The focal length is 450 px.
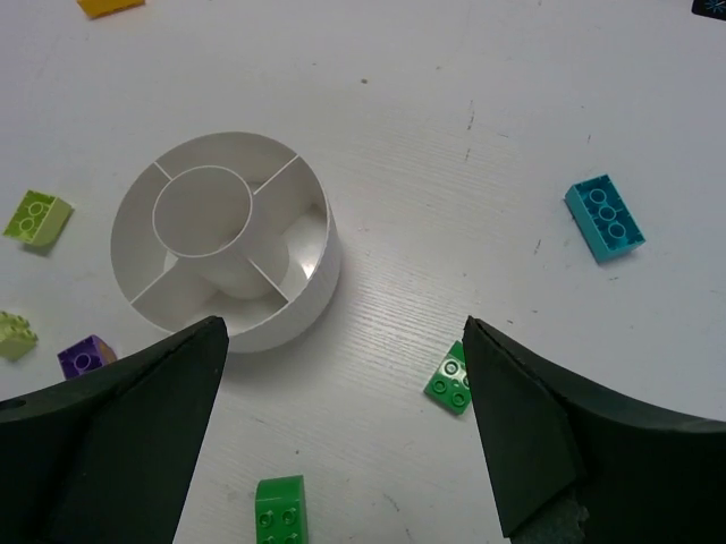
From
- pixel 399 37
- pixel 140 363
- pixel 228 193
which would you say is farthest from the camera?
pixel 399 37

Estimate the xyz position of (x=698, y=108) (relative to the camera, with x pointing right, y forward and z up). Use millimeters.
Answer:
(302, 396, 154)

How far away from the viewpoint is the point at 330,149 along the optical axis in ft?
1.35

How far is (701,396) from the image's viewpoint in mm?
323

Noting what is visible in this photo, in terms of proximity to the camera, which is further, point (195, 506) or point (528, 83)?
point (528, 83)

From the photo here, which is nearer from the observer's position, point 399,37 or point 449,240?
point 449,240

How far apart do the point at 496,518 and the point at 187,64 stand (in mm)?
499

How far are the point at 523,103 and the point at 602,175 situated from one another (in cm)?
10.5

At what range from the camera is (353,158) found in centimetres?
40.6

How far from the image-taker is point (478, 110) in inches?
16.22

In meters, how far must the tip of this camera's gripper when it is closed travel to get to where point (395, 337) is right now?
0.21

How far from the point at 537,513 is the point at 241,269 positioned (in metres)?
0.23

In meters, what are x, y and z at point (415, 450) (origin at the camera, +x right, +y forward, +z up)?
(0.038, 0.326, -0.126)

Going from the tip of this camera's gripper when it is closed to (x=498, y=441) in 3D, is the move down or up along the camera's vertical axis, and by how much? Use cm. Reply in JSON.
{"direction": "down", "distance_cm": 2.5}

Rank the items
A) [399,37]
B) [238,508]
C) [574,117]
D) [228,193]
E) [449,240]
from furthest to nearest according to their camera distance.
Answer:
[399,37], [574,117], [449,240], [238,508], [228,193]

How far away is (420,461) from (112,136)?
0.41m

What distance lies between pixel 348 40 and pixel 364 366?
0.33 metres

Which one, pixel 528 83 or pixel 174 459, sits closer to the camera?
pixel 174 459

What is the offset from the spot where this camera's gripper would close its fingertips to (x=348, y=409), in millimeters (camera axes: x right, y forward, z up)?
(-5, 188, -83)

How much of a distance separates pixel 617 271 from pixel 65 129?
531 millimetres

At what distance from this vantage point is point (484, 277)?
14.27 inches

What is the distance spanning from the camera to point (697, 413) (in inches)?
12.58

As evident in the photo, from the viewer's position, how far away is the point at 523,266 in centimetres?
36.3

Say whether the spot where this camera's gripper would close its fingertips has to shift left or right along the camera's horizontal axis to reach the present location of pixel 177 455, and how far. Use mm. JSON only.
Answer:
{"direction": "left", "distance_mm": 41}

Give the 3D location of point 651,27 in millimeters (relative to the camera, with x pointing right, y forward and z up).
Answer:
(280, 427, 244)

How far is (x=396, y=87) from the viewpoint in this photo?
42.7 cm

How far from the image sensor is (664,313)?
0.34 m
